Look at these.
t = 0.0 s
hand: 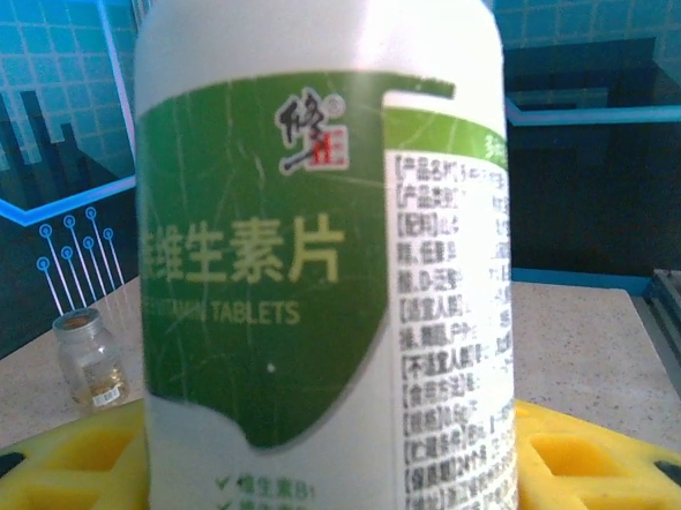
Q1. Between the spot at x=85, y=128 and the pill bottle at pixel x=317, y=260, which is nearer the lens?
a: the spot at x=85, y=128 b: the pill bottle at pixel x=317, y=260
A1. b

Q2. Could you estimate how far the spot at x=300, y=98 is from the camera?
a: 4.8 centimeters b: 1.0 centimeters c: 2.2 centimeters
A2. a

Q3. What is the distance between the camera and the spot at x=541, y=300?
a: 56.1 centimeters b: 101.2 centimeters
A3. a

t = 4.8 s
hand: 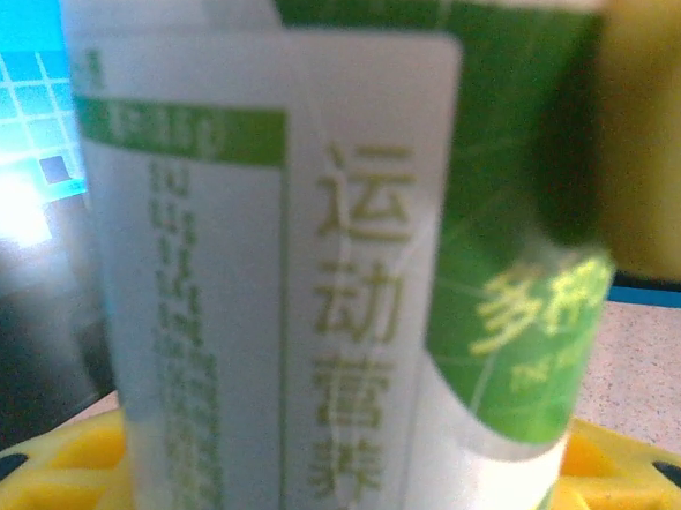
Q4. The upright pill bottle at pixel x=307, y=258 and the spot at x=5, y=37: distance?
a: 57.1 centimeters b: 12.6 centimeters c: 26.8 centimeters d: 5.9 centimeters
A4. a

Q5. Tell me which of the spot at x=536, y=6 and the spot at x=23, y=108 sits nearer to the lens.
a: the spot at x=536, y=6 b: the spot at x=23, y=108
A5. a

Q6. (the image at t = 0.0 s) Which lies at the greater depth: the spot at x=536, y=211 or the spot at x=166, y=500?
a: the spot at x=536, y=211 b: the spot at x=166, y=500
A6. a

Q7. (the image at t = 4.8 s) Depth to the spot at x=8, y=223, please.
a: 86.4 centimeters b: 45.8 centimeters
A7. b

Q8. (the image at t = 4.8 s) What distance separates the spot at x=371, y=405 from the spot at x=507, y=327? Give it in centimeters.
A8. 1.6 centimeters

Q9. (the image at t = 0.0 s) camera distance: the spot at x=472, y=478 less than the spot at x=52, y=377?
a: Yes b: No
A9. a

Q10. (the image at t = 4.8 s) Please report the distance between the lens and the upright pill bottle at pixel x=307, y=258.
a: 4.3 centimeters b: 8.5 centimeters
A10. a

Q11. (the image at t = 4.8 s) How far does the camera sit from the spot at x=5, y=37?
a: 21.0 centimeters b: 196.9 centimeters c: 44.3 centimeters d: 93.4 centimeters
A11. c

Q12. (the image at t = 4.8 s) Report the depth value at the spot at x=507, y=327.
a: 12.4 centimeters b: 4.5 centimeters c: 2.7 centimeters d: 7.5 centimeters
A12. b

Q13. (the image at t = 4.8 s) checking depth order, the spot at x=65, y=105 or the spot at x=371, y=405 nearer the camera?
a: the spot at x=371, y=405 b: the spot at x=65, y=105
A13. a

